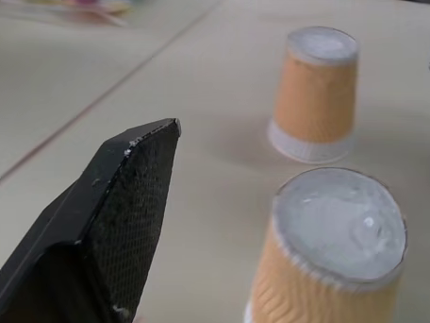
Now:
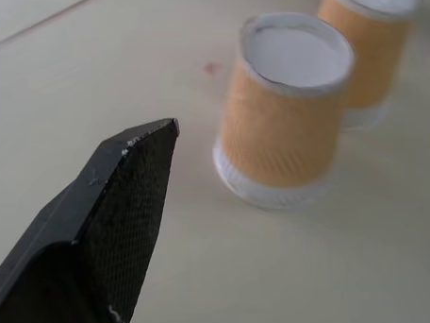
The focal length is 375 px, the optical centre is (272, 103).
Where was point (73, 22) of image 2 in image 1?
out of view
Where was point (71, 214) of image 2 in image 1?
on the gripper
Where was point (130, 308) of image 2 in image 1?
on the gripper
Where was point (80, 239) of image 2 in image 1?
on the gripper
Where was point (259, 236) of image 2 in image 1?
out of view
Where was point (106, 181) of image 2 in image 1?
on the gripper
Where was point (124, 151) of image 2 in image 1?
on the gripper
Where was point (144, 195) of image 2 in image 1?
on the gripper
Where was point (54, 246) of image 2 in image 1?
on the gripper
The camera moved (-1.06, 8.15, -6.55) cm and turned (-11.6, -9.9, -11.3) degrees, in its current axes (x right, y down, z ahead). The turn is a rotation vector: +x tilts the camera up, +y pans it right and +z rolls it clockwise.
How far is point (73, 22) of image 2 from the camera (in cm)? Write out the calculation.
Match in image 1: out of view, so can't triangulate
Depth by eye ≈ 28.1 cm
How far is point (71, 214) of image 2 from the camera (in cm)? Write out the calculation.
Match in image 1: it moves with the camera, so can't triangulate
Depth by eye ≈ 5.9 cm
